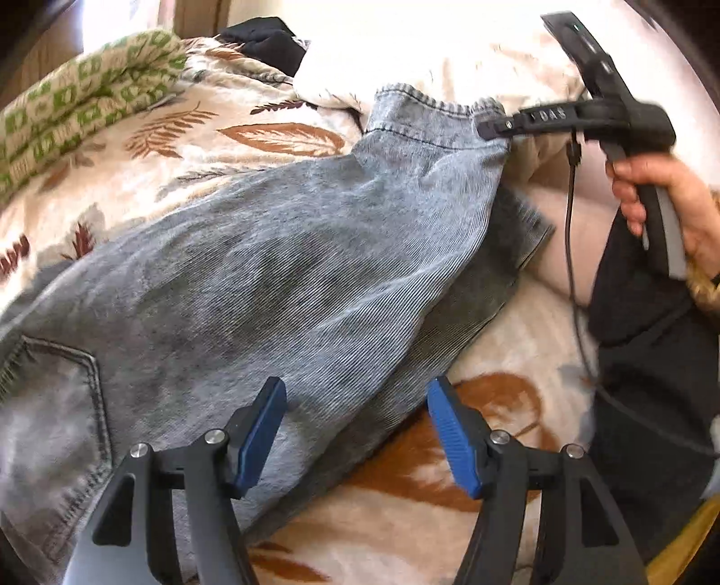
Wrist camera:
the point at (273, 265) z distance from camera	15cm.
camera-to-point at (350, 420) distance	13cm.
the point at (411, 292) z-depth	16cm.
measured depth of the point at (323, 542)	11cm.
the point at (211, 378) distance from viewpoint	12cm.
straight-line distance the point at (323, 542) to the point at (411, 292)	15cm.
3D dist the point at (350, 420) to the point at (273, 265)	9cm.
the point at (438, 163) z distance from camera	22cm.
